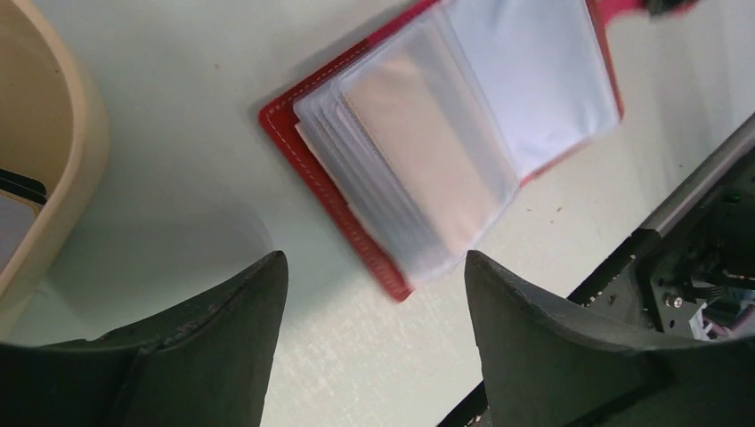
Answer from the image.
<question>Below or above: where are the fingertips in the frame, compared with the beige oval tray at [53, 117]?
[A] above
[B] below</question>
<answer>B</answer>
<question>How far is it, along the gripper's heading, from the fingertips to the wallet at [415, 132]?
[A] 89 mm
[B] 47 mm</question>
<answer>B</answer>
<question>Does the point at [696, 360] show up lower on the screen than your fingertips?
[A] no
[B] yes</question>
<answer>B</answer>
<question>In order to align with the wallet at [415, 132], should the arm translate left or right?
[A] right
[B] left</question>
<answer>A</answer>
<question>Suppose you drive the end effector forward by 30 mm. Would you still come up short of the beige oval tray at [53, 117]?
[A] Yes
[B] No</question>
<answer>B</answer>
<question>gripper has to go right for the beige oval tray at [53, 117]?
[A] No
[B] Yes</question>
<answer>A</answer>
